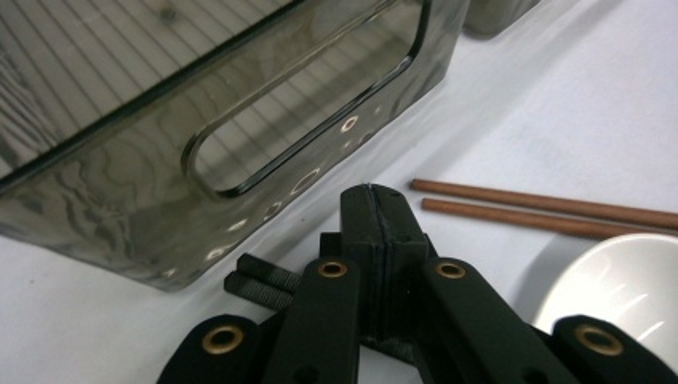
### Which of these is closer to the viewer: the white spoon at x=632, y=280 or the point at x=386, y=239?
The point at x=386, y=239.

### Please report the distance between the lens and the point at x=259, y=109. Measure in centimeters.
15.5 cm.

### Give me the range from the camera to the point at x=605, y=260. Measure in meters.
0.107 m.

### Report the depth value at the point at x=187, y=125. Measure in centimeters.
7.0 cm.

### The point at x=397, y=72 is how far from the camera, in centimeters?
12.1 cm.

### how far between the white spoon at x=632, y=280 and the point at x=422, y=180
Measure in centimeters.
7.2 cm.

